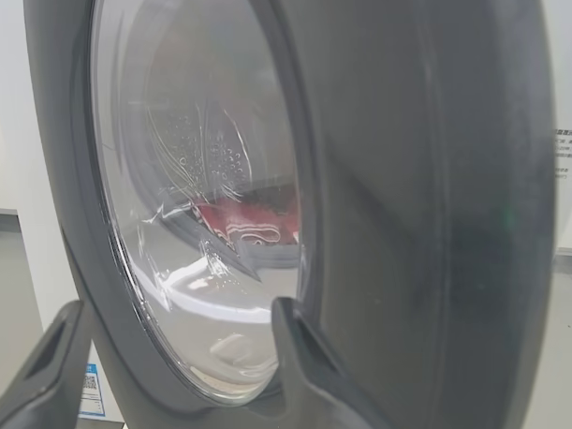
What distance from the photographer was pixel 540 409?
2.700 feet

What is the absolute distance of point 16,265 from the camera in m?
1.041

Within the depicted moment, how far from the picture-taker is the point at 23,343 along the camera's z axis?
789 mm

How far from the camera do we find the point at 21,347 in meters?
0.777

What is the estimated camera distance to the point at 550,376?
91.3cm

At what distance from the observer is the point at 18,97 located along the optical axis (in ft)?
1.416
